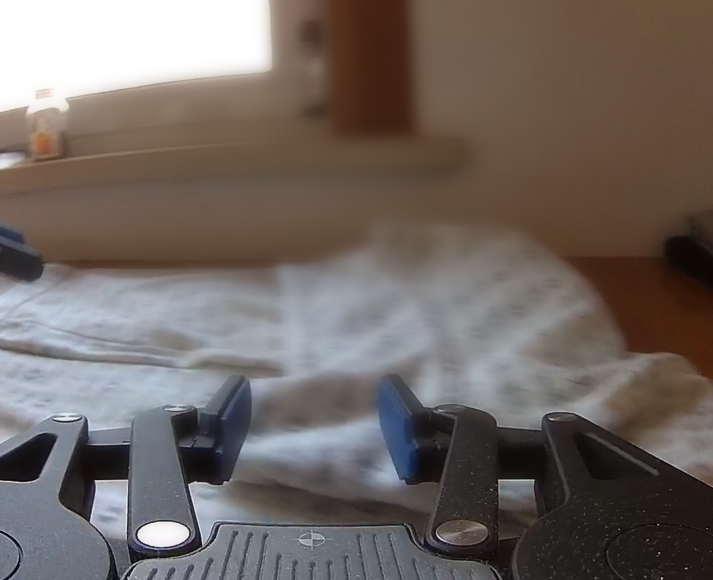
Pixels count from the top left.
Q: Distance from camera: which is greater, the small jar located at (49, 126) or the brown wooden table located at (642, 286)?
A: the small jar
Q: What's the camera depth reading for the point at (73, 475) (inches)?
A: approx. 3 inches
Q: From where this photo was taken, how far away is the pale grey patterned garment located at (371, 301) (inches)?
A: approx. 11 inches
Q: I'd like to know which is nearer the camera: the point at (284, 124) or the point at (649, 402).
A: the point at (649, 402)
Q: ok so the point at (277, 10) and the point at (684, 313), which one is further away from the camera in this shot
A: the point at (277, 10)
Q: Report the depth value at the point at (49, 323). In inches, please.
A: approx. 11 inches
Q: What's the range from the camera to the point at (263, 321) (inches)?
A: approx. 11 inches
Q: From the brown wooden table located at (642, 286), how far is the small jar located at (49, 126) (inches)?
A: approx. 24 inches
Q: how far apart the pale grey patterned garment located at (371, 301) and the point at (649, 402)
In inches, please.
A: approx. 6 inches
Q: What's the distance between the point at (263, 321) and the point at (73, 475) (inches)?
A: approx. 9 inches
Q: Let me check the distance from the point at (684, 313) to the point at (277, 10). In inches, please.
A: approx. 20 inches
